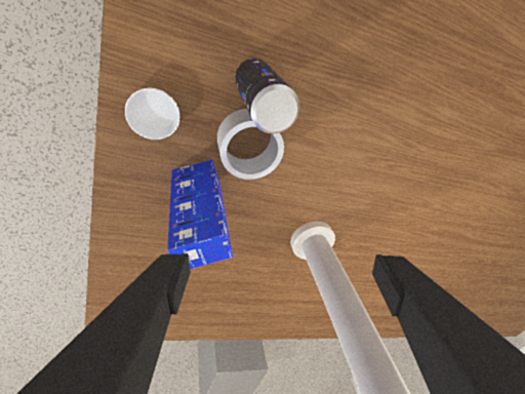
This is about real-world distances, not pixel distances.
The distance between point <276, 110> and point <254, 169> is 161 mm.
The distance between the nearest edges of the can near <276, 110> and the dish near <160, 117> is 83 mm.
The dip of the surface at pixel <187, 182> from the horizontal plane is 90°.
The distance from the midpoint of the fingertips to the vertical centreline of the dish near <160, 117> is 106 mm.
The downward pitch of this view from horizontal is 52°.
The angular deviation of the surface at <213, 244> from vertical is 90°.
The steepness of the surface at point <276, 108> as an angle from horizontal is 0°.
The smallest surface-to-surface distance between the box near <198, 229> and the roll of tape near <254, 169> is 18 mm.
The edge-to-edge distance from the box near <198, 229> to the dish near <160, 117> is 64 mm.
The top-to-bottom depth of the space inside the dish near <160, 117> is 19 mm.
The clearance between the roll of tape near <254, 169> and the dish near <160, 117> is 59 mm.
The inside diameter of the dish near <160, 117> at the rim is 66 mm.
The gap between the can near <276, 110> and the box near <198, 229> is 112 mm.
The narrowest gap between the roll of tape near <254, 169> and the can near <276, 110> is 17 mm.
